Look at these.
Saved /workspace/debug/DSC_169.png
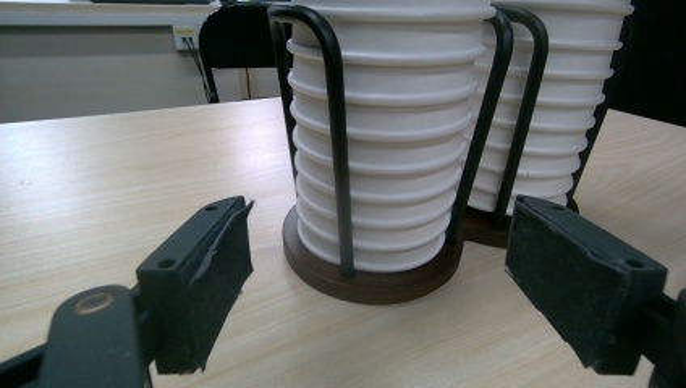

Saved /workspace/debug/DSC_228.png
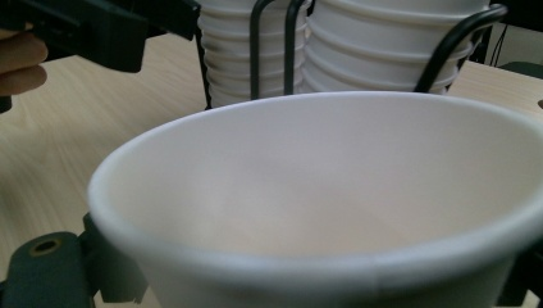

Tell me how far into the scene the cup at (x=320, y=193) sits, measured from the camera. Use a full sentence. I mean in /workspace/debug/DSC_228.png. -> The camera's distance to the cup at (x=320, y=193) comes out to 9.4 cm.
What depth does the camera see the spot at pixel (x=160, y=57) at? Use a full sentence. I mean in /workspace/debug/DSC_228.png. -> Seen from the camera, the spot at pixel (x=160, y=57) lies at a depth of 41.5 cm.
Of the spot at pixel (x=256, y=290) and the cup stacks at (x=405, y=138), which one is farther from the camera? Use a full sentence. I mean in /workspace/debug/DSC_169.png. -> Comparing the cup stacks at (x=405, y=138) with the spot at pixel (x=256, y=290), the object at greater depth is the spot at pixel (x=256, y=290).
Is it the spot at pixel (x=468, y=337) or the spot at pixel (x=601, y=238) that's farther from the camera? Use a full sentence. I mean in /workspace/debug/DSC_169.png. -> Between the spot at pixel (x=468, y=337) and the spot at pixel (x=601, y=238), the more distant from the lens is the spot at pixel (x=468, y=337).
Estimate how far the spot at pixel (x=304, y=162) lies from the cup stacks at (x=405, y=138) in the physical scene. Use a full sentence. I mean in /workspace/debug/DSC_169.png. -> The vector from the cup stacks at (x=405, y=138) to the spot at pixel (x=304, y=162) has a length of 5.4 cm.
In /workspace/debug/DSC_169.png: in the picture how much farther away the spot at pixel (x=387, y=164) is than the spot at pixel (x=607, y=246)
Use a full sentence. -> Relative to the camera, the spot at pixel (x=387, y=164) is deeper than the spot at pixel (x=607, y=246) by 7.9 cm.
